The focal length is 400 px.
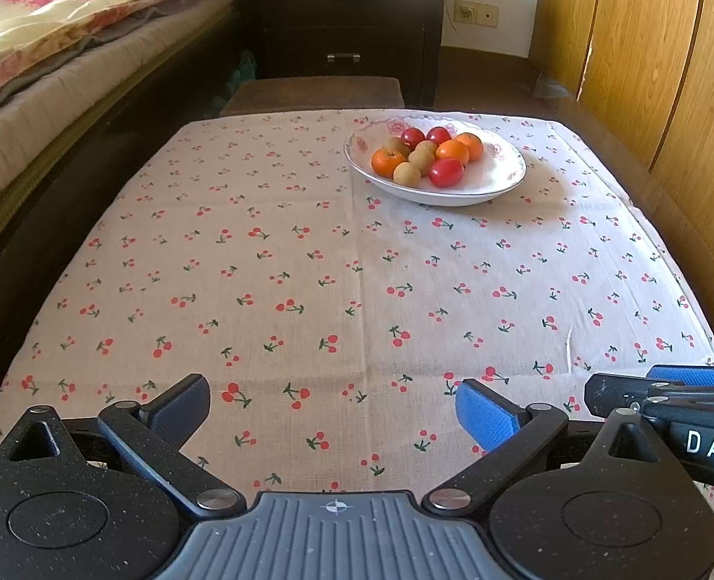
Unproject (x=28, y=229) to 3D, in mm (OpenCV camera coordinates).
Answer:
(-295, -55, 262)

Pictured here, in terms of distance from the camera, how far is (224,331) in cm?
25.8

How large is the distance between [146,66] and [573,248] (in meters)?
0.628

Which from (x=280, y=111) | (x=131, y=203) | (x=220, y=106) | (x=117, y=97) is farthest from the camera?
(x=220, y=106)

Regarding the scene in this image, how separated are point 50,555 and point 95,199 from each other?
43.4 centimetres

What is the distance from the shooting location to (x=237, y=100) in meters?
0.569

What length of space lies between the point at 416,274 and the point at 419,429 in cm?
12.6

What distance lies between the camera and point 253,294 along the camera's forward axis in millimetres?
283

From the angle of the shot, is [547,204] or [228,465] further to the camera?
[547,204]

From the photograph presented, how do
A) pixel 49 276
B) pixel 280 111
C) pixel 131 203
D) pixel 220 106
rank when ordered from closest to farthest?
pixel 49 276, pixel 131 203, pixel 280 111, pixel 220 106

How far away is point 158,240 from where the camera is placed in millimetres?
319

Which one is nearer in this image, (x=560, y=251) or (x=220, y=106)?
(x=560, y=251)

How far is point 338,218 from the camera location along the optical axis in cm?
34.9

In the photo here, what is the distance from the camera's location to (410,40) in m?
0.954

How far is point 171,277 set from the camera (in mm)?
289

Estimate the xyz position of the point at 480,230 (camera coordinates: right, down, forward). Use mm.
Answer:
(110, -53, 336)

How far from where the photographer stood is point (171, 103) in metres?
0.548

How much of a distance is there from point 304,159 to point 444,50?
1.223 meters

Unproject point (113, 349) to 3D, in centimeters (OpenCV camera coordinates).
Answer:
(-17.1, 4.2, 23.9)

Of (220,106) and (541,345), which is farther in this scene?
(220,106)

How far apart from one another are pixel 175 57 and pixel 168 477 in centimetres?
72.2

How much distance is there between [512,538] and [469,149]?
0.404 meters

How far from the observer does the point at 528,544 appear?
0.047m
